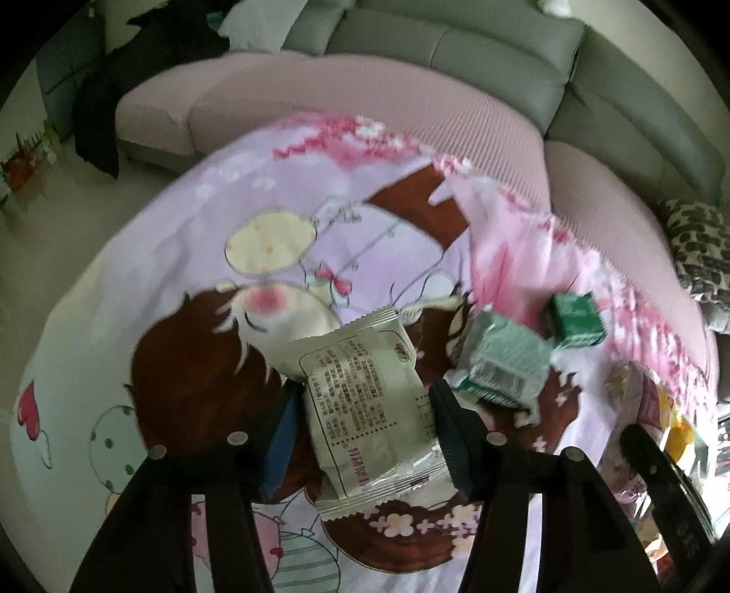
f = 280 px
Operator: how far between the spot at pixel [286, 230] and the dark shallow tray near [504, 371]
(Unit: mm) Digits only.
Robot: Not found
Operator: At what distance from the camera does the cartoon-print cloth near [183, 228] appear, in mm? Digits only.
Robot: 189
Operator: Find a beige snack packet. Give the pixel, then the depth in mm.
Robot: [368, 402], 106 mm
